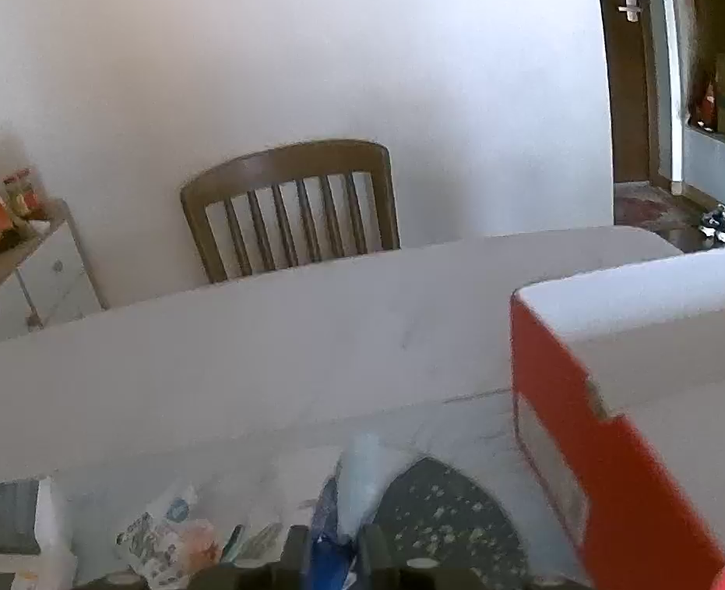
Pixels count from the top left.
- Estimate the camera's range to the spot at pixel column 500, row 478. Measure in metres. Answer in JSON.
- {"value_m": 0.340}
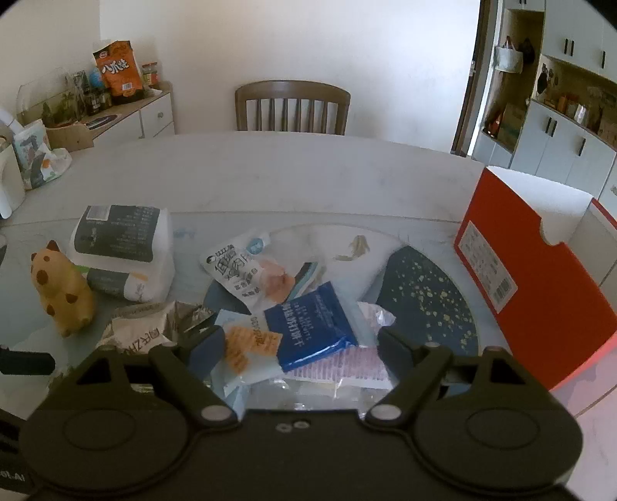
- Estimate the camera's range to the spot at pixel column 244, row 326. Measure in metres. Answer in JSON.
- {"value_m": 0.163}
